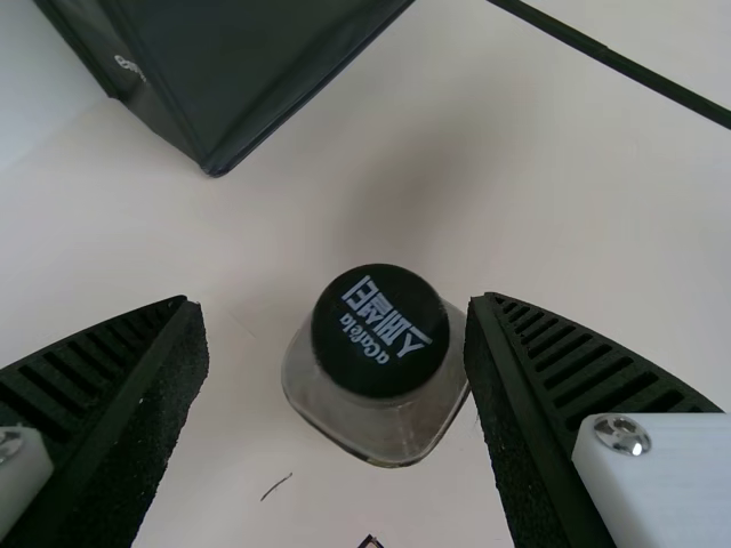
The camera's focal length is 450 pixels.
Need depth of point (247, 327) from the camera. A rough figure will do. 29 cm
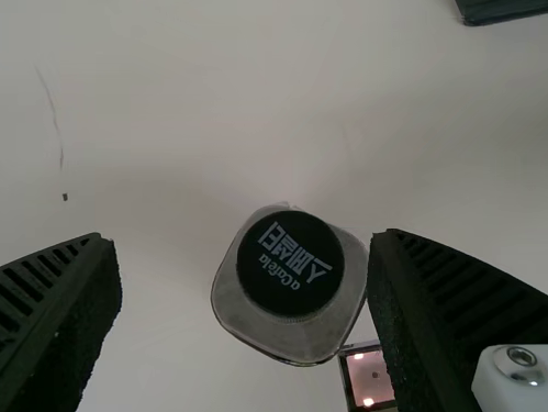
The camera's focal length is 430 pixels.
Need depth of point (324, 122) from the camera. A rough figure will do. 35 cm
